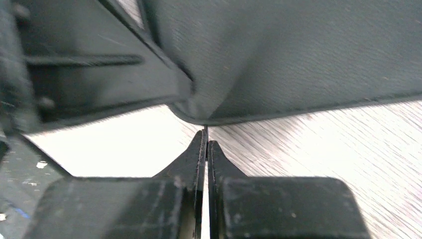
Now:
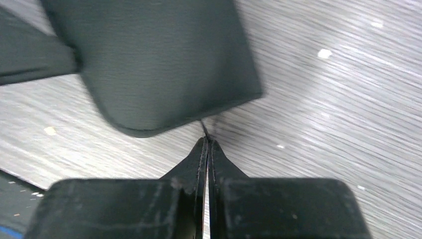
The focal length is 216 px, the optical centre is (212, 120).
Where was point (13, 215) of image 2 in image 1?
hidden
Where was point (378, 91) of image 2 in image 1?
out of view
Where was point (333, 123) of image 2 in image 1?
[404, 209]
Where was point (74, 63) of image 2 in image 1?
moved
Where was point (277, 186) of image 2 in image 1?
on the gripper
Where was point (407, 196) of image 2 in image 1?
out of view
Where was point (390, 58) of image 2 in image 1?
out of view
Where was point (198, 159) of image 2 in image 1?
on the gripper
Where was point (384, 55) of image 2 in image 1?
out of view
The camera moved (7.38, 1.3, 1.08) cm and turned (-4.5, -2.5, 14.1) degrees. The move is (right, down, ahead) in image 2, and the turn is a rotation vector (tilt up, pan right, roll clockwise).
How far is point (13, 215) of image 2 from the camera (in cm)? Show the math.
Same point in image 1: hidden, so can't triangulate
Depth by eye ≈ 20.5 cm
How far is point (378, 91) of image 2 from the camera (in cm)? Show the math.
Same point in image 1: out of view, so can't triangulate
Depth by eye ≈ 12.6 cm
